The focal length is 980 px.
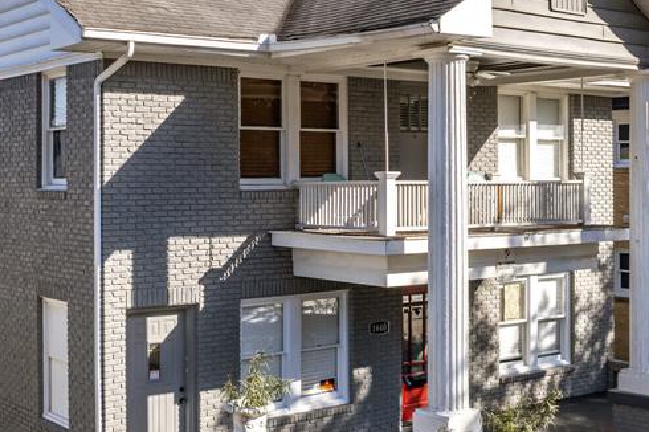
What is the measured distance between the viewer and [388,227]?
11745 millimetres

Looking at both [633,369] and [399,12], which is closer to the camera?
[399,12]

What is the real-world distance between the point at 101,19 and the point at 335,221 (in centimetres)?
385

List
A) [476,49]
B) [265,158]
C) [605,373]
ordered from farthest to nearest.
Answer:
[605,373] → [265,158] → [476,49]

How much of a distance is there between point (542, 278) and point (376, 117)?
4.53 meters

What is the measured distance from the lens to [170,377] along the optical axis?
39.3 ft

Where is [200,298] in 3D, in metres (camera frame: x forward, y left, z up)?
(12.11, 1.55, -1.03)

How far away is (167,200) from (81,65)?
76.6 inches

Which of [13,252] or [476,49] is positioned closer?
[476,49]

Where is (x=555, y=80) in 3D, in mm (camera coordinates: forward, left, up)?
(14797, -3407, 2005)

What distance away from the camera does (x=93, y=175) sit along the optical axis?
11.4m

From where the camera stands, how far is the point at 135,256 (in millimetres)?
11581

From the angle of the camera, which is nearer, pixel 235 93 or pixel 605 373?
pixel 235 93

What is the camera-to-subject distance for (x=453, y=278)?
35.7 feet

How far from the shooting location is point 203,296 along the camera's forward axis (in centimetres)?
1214

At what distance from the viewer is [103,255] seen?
37.1 feet

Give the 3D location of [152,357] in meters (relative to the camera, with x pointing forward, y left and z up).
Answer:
(11.83, 2.10, -1.73)

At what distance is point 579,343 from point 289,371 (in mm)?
6320

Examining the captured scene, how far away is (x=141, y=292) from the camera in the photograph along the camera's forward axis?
1161cm

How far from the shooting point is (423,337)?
1518 centimetres

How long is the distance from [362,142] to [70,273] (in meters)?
4.56

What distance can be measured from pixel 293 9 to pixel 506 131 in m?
4.50

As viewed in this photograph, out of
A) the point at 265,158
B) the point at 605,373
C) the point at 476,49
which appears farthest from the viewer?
the point at 605,373
